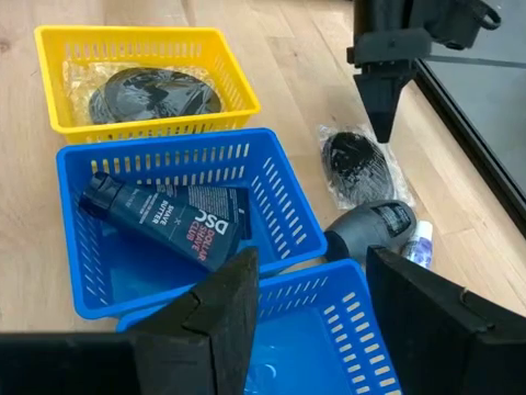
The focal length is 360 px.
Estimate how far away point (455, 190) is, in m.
0.402
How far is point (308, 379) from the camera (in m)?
0.244
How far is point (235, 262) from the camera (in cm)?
9.1
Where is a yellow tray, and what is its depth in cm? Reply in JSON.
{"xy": [238, 88], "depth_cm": 31.3}
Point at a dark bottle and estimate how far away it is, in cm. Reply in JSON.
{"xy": [162, 219], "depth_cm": 22.4}
